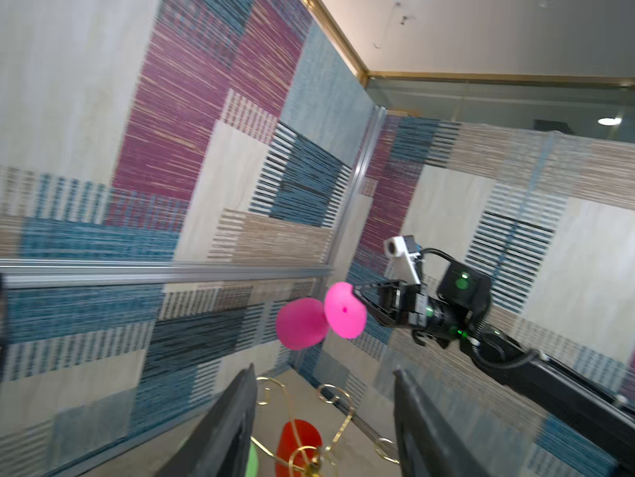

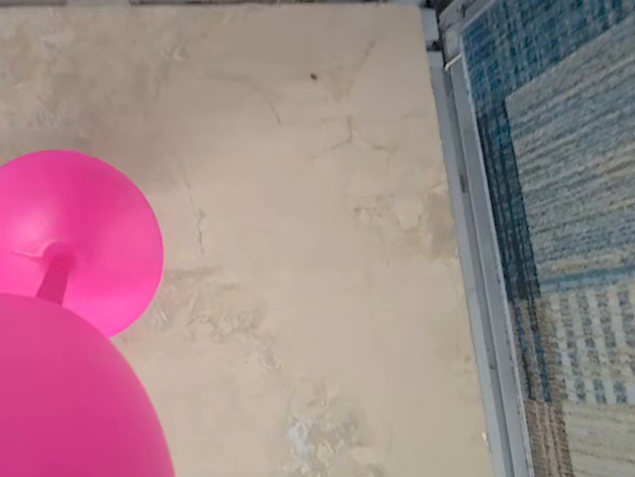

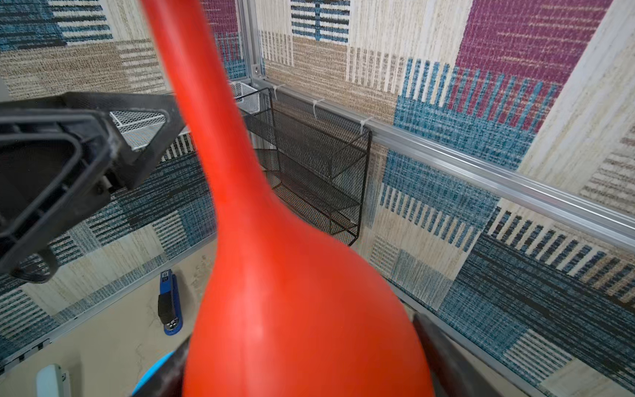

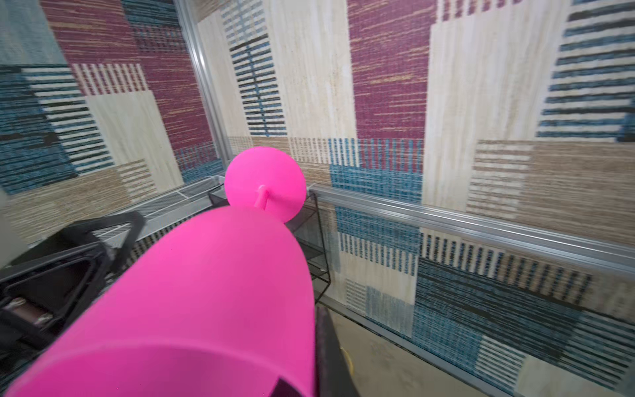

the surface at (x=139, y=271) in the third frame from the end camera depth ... 19.6cm
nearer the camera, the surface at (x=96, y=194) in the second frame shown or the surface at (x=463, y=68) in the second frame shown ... The surface at (x=96, y=194) in the second frame shown
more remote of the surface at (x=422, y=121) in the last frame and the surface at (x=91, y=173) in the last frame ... The surface at (x=91, y=173) in the last frame
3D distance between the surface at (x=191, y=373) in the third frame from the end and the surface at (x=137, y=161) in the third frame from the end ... 12.1cm
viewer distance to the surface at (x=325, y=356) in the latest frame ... 6.9cm
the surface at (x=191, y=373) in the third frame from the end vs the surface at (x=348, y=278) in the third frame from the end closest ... The surface at (x=191, y=373) in the third frame from the end
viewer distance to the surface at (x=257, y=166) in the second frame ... 34.3cm
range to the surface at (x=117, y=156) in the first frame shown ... 41.8cm
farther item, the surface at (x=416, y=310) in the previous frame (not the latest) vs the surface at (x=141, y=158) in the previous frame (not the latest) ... The surface at (x=416, y=310) in the previous frame (not the latest)
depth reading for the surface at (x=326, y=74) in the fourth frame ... 45.2cm
